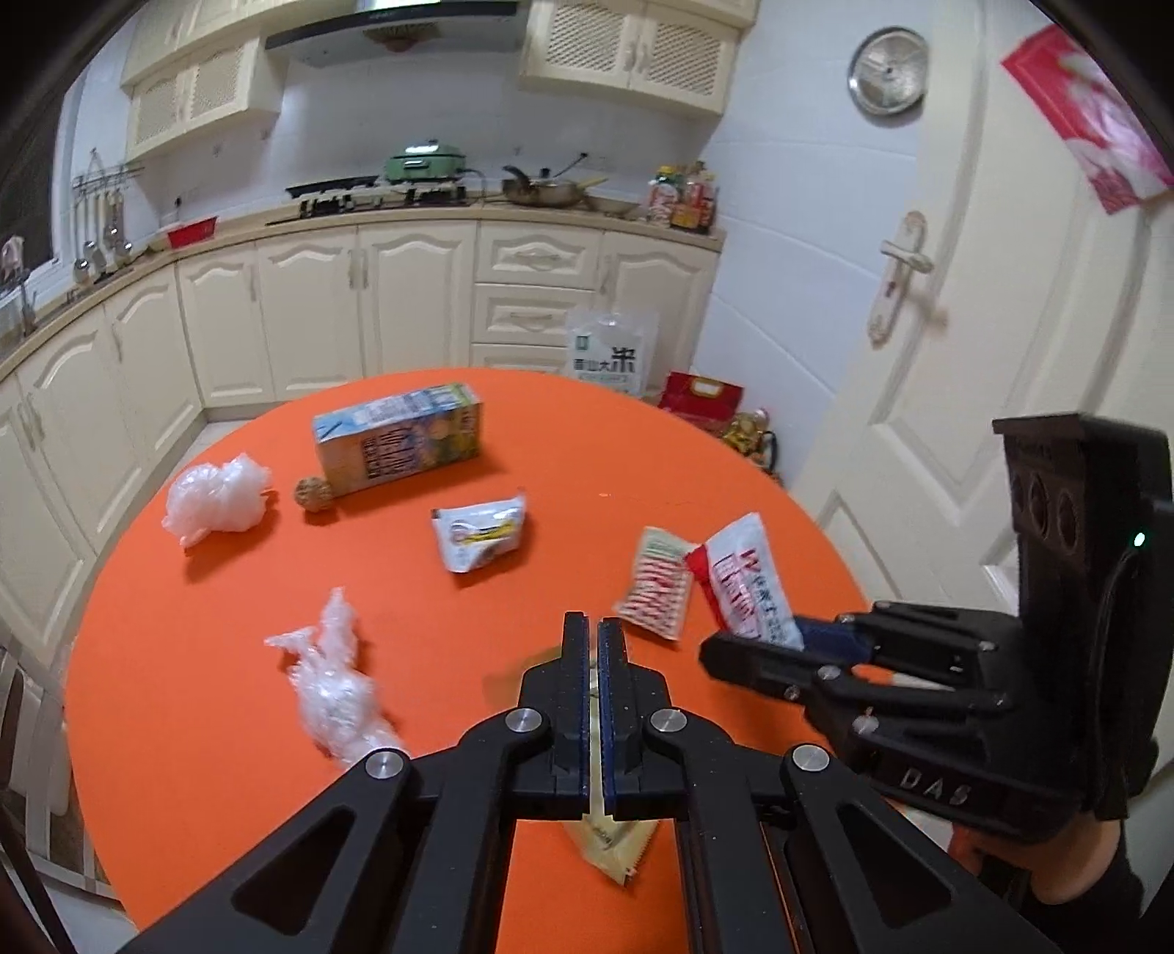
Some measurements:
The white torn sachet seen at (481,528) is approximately 5.5 cm in width.
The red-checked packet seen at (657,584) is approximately 3.9 cm in width.
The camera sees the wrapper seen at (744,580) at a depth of 17.3 cm.
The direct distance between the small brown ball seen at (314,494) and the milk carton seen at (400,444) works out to 7.3 cm.
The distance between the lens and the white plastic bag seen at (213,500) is 23.8 cm.
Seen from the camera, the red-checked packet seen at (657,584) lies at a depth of 28.5 cm.
